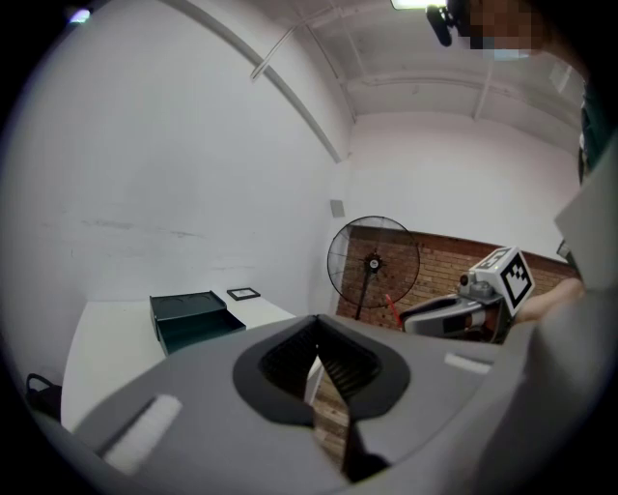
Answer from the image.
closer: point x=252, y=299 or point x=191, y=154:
point x=191, y=154
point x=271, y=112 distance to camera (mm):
728
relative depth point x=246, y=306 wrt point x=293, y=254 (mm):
-548
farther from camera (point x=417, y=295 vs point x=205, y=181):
point x=417, y=295
